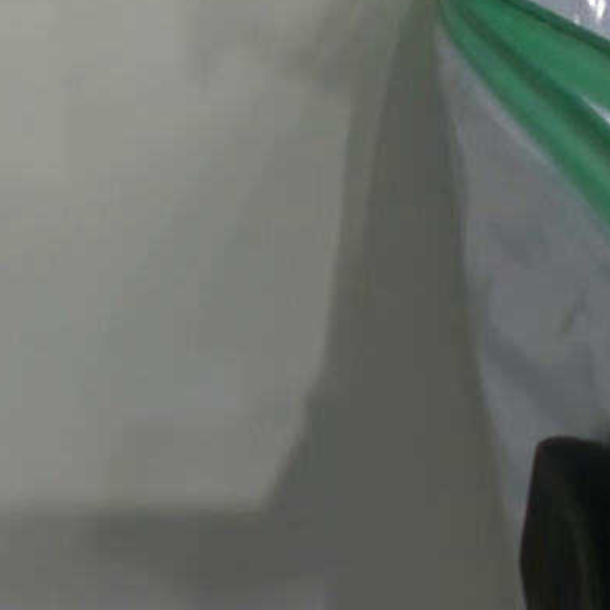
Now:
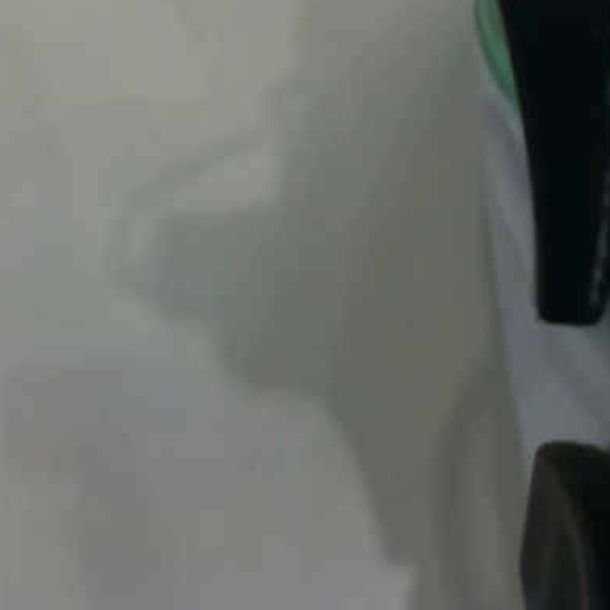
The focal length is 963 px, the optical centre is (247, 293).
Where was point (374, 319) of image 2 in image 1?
[308, 93]
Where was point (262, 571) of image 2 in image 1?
[106, 317]
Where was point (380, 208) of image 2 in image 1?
out of view
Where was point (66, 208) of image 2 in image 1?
out of view
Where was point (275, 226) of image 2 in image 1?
out of view
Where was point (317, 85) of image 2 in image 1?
out of view
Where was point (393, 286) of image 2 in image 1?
[338, 65]
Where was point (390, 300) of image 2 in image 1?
[330, 79]
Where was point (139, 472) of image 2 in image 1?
out of view
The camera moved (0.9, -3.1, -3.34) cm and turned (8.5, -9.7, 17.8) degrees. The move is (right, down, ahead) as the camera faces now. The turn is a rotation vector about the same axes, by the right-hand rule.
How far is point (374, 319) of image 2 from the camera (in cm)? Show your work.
In image 1: (308, 93)
Lens distortion: small
Without the rotation = (308, 93) rotated by (-8.5, 9.7, -17.8) degrees = (427, 200)
Shift in y = 200 - 319 = -119 px
Pixels from centre = 200 - 293 = -93 px
Depth = (focal length · move down - pixels from centre · move ahead) / shift = (963 · (-3.1) - (-93) · (-3.34)) / (-119) = (-2985.3 - 310.62) / (-119) = -3295.92 / (-119) = 27.7 cm
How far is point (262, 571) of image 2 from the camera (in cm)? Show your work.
In image 1: (106, 317)
Lens distortion: small
Without the rotation = (106, 317) rotated by (-8.5, 9.7, -17.8) degrees = (303, 476)
Shift in y = 476 - 571 = -95 px
Pixels from centre = 476 - 293 = 183 px
Depth = (focal length · move down - pixels from centre · move ahead) / shift = (963 · (-3.1) - 183 · (-3.34)) / (-95) = (-2985.3 - (-611.22)) / (-95) = -2374.08 / (-95) = 25.0 cm
